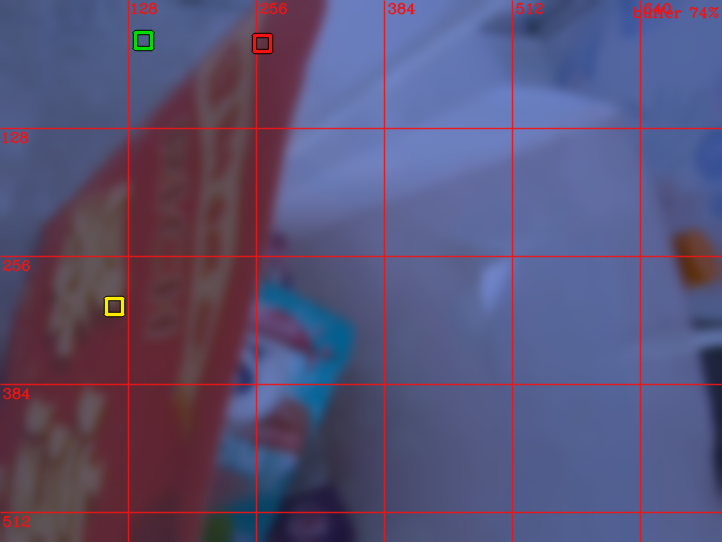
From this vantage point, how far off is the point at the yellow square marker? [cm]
13.8 centimeters

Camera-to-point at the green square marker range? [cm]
40.0 centimeters

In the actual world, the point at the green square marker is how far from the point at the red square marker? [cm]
34.7 centimeters

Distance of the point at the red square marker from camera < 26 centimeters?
yes

